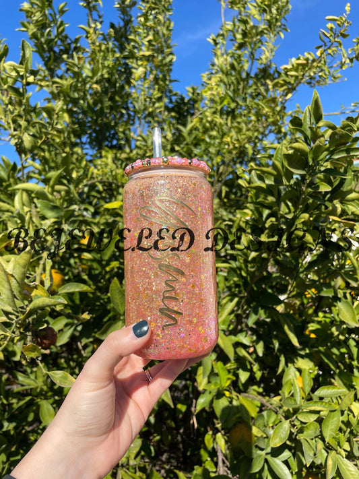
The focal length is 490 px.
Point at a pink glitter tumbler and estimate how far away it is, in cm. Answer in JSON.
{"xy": [170, 256], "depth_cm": 39.1}
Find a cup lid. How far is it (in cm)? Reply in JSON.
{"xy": [167, 164], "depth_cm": 40.1}
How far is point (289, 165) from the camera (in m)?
0.490
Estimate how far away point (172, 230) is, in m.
0.392
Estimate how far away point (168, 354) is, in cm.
38.8
